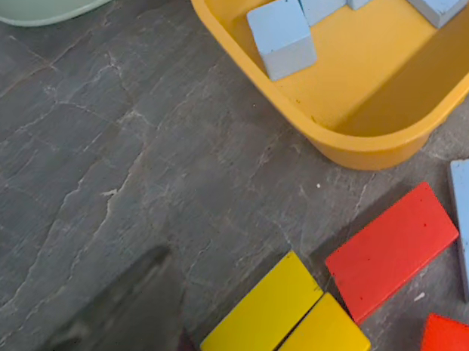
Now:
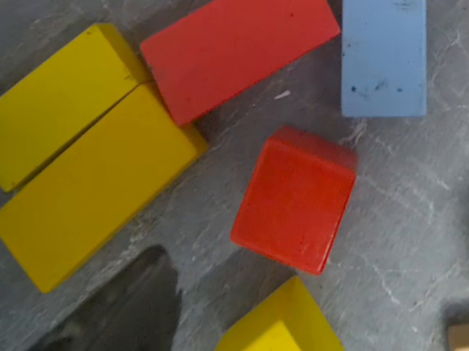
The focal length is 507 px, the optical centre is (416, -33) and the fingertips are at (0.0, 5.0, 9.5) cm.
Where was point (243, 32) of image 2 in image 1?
[394, 242]
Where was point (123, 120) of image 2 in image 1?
[316, 322]
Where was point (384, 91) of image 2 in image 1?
out of view
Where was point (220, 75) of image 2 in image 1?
[381, 278]
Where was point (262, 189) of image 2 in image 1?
out of view
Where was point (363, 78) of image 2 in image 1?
out of view
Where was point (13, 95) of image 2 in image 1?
[234, 314]
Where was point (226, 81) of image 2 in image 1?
[386, 281]
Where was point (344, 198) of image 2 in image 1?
out of view
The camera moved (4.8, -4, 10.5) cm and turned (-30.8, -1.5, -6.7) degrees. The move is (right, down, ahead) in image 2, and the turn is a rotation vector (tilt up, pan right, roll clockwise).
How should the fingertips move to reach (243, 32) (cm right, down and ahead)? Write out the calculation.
Match in image 1: (394, 242)
Lens distortion: small
Corrected for the turn = (394, 242) rotated by (30.8, 1.5, 6.7) degrees = (396, -56)
Parallax in x = 396 − 243 = 153 px
Pixels from centre = 396 − 416 = -20 px
Depth = (focal length × move right − pixels from centre × move ahead) ÷ parallax = (507 × 4.8 − (-20) × 10.5) ÷ 153 = (2433.6 − (-210)) ÷ 153 = 2643.6 ÷ 153 = 17.3 cm
Right of the camera = (x − centre x) × depth ÷ focal length = (243 − 416) × 17.3 ÷ 507 = -5.9 cm
Down from the camera = (y − centre y) × depth ÷ focal length = (32 − (-33)) × 17.3 ÷ 507 = 2.2 cm
Offset = (right, down, depth) − fingertips = (-5.9, 2.2, 17.3) − (0.0, 5.0, 9.5) = (-5.9, -2.8, 7.8) cm
Between the fingers? no
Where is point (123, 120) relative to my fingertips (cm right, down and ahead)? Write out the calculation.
Match in image 1: (316, 322)
Lens distortion: small
Corrected for the turn = (316, 322) rotated by (30.8, 1.5, 6.7) degrees = (327, -6)
Parallax in x = 327 − 123 = 204 px
Pixels from centre = 327 − 416 = -89 px
Depth = (focal length × move right − pixels from centre × move ahead) ÷ parallax = (507 × 4.8 − (-89) × 10.5) ÷ 204 = (2433.6 − (-934.5)) ÷ 204 = 3368.1 ÷ 204 = 16.5 cm
Right of the camera ≈ -9.5 cm
Down from the camera ≈ 4.7 cm
Offset = (right, down, depth) − fingertips = (-9.5, 4.7, 16.5) − (0.0, 5.0, 9.5) = (-9.5, -0.3, 7.0) cm
Between the fingers? no
